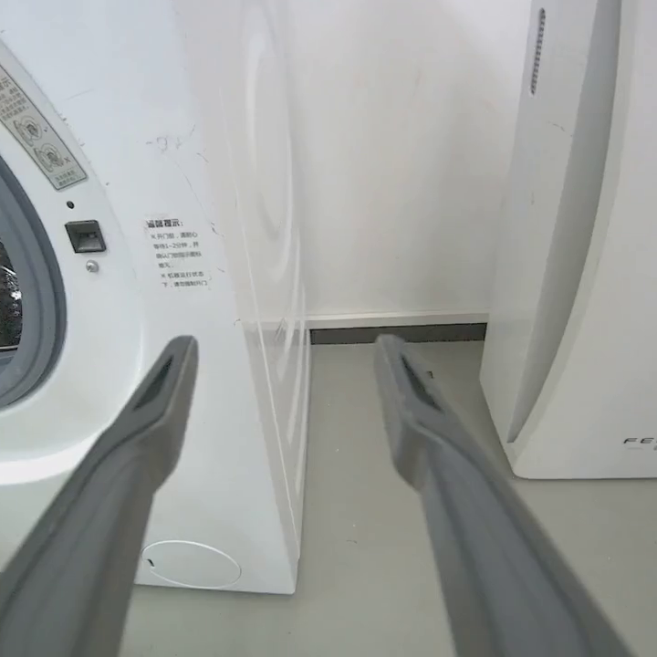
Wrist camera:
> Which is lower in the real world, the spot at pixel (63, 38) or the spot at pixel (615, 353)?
The spot at pixel (615, 353)
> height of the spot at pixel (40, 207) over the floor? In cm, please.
50.6 cm
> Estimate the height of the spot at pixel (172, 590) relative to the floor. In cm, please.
0.0 cm
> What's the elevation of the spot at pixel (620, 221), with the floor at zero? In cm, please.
40.4 cm
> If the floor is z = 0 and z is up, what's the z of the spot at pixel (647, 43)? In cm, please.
54.3 cm
